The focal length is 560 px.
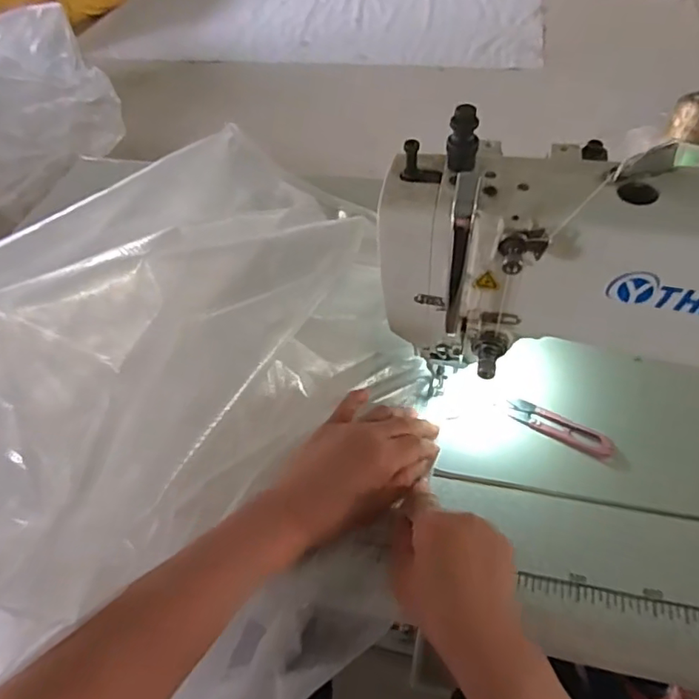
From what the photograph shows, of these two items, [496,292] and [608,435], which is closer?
[496,292]

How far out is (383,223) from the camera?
34.6 cm

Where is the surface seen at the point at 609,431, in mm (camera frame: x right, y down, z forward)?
(217, 68, 467)

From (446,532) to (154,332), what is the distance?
0.267m

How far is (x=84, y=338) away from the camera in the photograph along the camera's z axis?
1.442 ft

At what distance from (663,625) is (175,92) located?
2610 mm

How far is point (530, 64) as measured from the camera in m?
2.283

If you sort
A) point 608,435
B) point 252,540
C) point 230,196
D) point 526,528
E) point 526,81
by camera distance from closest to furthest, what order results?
point 252,540 < point 526,528 < point 608,435 < point 230,196 < point 526,81

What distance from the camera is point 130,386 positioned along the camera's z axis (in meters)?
0.422

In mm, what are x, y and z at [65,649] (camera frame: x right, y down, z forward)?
(-161, 170, 316)

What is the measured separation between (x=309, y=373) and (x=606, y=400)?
0.833 ft

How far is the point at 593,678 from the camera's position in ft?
1.785

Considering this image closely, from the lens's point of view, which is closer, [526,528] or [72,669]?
[72,669]

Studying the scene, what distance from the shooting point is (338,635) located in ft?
1.323

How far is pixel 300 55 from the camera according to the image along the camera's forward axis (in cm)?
242.1

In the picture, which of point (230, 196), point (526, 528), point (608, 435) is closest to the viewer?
point (526, 528)

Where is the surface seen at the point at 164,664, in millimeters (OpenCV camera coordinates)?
(-111, 188, 333)

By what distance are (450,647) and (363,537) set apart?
0.104m

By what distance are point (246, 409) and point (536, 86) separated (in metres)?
1.918

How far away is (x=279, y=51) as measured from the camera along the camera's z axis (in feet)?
8.045

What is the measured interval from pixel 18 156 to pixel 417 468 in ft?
7.062

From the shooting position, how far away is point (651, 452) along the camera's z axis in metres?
0.456

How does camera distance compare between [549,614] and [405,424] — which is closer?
[549,614]
